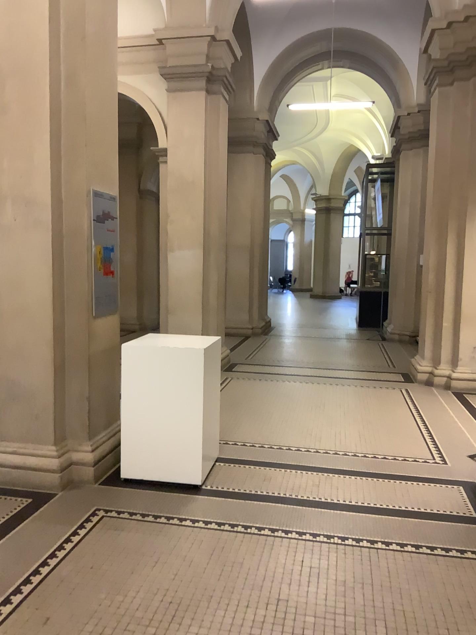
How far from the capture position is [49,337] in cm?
370

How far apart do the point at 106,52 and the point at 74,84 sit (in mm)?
350

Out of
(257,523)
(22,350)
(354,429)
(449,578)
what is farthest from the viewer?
(354,429)

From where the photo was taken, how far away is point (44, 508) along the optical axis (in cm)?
331

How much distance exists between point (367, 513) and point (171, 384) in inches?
60.5

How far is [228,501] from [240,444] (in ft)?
3.52

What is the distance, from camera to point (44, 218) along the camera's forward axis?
3.62m

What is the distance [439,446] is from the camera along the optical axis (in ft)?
14.9

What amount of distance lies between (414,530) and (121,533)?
1.72m

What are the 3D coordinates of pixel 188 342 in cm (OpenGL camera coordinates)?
(-35, -23, -378)

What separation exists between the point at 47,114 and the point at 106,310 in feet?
4.65

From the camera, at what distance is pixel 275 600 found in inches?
97.5

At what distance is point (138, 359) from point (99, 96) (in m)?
1.87

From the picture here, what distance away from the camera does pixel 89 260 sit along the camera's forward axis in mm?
3855

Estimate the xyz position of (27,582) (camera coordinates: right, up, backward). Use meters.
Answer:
(-1.01, -1.32, -2.56)

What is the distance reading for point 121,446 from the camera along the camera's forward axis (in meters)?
3.81

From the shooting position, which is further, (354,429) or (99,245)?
(354,429)

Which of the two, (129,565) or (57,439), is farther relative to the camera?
(57,439)

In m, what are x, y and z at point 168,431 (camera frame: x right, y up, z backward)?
(-0.48, -0.85, -3.72)

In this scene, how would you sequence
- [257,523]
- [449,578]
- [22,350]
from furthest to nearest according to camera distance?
[22,350]
[257,523]
[449,578]

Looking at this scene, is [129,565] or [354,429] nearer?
[129,565]

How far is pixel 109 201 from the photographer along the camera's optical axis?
3902 millimetres

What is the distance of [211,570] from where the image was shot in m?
2.70
